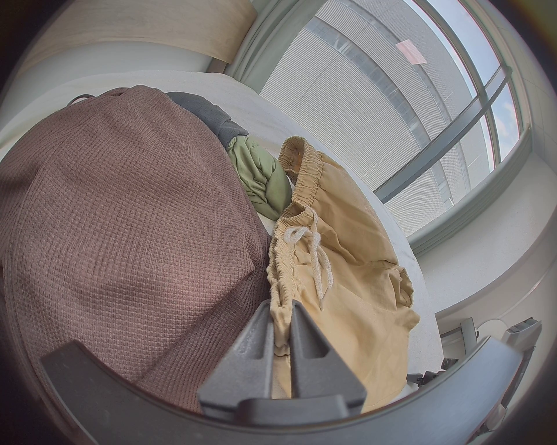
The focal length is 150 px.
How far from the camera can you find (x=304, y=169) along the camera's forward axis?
182 mm

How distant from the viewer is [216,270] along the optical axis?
0.271 ft

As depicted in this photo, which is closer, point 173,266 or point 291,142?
point 173,266

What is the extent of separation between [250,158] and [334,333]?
229 millimetres

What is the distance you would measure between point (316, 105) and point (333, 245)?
109.7 cm

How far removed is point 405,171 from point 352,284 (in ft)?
4.782

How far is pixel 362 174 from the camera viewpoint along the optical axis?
119.1 centimetres

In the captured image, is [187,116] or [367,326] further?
[367,326]

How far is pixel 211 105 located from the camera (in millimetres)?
173

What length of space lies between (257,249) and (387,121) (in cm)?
137.8

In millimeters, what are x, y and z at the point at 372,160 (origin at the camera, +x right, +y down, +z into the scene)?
(809, -526, 1092)

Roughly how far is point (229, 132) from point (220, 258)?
0.519 feet

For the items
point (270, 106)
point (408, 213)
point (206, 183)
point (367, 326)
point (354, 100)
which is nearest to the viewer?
point (206, 183)

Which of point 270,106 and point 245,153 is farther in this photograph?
point 270,106

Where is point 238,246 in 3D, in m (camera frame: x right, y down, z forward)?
(-0.028, 0.017, 0.104)

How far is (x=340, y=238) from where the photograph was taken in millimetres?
202

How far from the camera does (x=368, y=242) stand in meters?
0.198

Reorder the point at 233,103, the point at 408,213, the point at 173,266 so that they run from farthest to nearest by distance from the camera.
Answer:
the point at 408,213 → the point at 233,103 → the point at 173,266

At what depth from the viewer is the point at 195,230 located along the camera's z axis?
84mm

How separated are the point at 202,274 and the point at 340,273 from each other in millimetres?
187

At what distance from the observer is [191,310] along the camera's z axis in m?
0.061

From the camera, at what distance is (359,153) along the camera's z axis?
42.09 inches

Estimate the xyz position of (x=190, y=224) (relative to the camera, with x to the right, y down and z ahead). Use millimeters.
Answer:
(-52, 1, 83)
